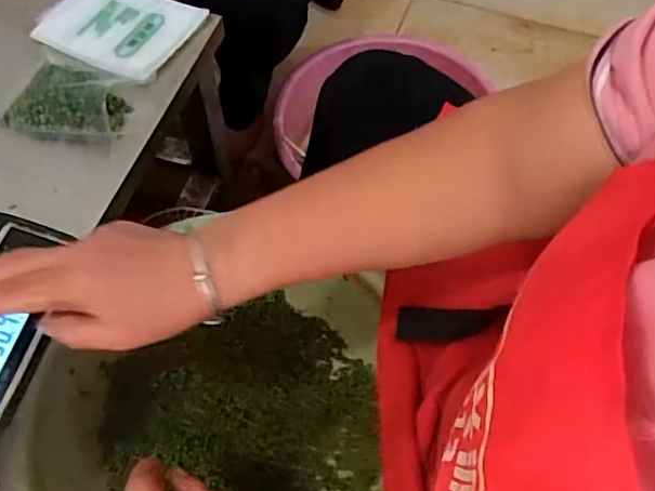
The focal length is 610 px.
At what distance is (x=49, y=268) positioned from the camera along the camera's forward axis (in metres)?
0.35

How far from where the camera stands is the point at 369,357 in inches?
27.54

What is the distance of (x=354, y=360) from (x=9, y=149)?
0.41 meters

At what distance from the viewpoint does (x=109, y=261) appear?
0.35 meters

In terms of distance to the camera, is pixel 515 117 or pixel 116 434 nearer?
pixel 515 117

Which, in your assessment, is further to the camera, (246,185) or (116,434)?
(246,185)

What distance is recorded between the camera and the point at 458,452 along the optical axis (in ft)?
1.07

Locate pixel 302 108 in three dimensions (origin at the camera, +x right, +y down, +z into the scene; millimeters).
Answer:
(-44, -250, 1086)

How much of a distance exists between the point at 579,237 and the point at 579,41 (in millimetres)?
1073

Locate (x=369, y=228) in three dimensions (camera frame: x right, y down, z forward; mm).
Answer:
(26, -11, 372)

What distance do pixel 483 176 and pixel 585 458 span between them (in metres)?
0.18

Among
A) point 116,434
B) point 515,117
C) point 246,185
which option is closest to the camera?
point 515,117

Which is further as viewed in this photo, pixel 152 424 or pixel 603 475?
pixel 152 424

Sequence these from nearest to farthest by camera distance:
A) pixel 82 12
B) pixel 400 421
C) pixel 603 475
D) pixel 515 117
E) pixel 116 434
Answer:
1. pixel 603 475
2. pixel 515 117
3. pixel 400 421
4. pixel 82 12
5. pixel 116 434

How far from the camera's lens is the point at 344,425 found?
0.66 metres

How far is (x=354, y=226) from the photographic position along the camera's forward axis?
37.0 centimetres

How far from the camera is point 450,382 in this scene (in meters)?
0.49

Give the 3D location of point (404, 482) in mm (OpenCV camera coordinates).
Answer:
(57, 173, 458)

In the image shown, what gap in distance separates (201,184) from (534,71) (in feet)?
2.35

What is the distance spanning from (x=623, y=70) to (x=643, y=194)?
0.229 ft

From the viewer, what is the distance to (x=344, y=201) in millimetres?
365

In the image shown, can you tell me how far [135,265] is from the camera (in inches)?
13.94

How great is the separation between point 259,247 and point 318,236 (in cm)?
3.6
